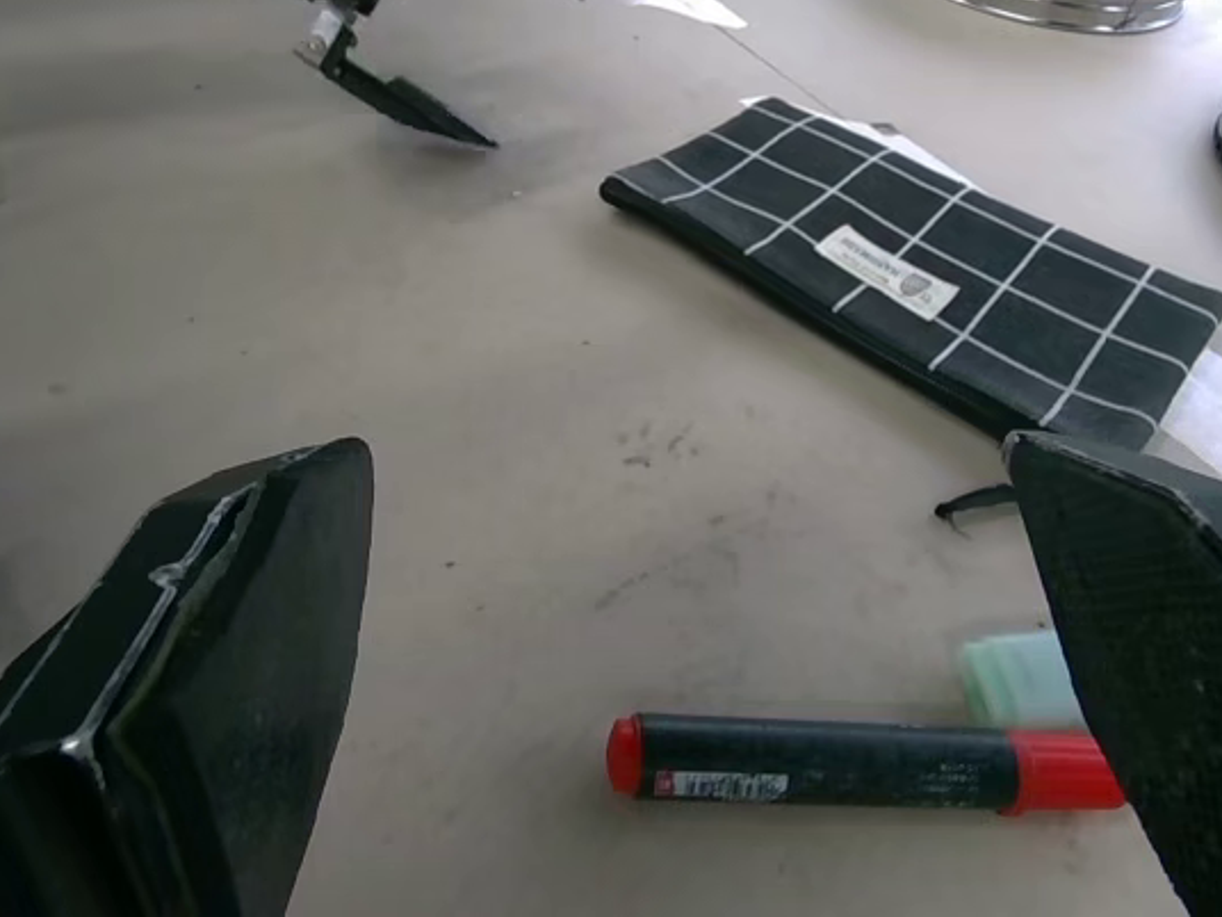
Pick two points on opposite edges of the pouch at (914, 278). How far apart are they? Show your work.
Physical span ≈ 20.6 cm
Edges: (648, 160), (1173, 394)
Apparent span = √((1173 − 648)² + (394 − 160)²) = 575 px
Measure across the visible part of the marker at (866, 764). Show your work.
Physical span ≈ 1.7 cm
Edges: (865, 806), (868, 724)
Apparent span = √((868 − 865)² + (806 − 724)²) = 82 px
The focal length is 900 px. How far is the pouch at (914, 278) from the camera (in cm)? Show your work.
Distance = focal length × physical span / apparent span = 900 × 20.6 / 575 = 32.2 cm
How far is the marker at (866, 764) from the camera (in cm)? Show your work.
Distance = focal length × physical span / apparent span = 900 × 1.7 / 82 = 18.7 cm
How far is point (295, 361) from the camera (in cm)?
28.1
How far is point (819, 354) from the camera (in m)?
0.304
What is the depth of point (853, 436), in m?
0.279
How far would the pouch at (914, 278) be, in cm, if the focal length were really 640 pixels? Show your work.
Distance = focal length × physical span / apparent span = 640 × 20.6 / 575 = 22.9 cm
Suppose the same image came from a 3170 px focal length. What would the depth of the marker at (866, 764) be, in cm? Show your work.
Distance = focal length × physical span / apparent span = 3170 × 1.7 / 82 = 65.7 cm
